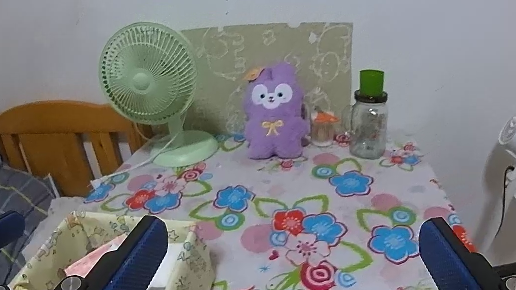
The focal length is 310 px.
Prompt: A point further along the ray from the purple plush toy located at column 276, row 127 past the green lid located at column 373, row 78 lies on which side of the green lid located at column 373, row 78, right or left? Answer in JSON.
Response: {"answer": "right"}

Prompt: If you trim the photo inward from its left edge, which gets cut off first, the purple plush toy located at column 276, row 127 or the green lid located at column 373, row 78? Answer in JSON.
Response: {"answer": "the purple plush toy"}

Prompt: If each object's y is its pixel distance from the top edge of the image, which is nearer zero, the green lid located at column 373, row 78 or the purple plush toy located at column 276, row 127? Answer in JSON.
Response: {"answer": "the green lid"}

